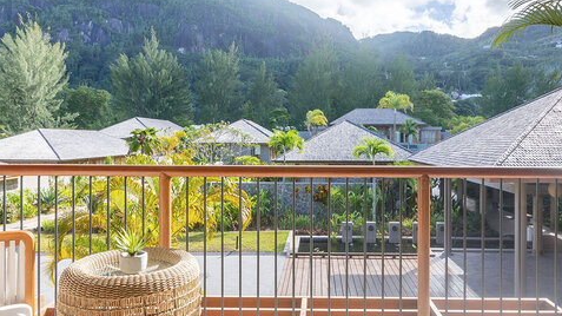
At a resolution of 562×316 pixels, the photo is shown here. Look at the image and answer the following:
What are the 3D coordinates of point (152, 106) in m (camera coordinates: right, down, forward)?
(-9.96, -4.01, 35.87)

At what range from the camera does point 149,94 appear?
35.6m

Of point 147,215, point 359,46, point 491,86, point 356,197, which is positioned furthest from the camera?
point 359,46

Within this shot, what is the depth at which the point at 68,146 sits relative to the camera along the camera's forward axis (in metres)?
16.1

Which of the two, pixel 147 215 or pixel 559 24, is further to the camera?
pixel 147 215

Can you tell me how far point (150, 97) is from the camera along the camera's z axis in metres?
35.7

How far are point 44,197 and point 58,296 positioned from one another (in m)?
16.5

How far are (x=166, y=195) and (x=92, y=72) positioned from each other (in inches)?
1495

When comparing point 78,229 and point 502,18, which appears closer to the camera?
point 502,18

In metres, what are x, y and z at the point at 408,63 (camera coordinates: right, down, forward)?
(11.06, -8.22, 38.90)

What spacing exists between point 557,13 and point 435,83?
37.9 meters

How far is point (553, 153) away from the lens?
30.1 feet

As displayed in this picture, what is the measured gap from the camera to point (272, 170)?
7.82ft

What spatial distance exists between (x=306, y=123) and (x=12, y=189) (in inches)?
911

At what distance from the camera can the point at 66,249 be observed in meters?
6.88

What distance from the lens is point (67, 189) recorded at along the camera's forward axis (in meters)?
9.70

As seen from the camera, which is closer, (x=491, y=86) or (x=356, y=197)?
(x=356, y=197)

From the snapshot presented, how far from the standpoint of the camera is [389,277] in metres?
9.83

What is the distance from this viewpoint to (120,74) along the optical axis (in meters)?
35.6

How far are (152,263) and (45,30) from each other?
126ft

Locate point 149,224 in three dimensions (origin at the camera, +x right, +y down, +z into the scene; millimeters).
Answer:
(-1720, 871, 6032)

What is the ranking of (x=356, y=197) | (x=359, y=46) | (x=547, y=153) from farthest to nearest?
(x=359, y=46), (x=356, y=197), (x=547, y=153)

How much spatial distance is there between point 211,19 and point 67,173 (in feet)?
139
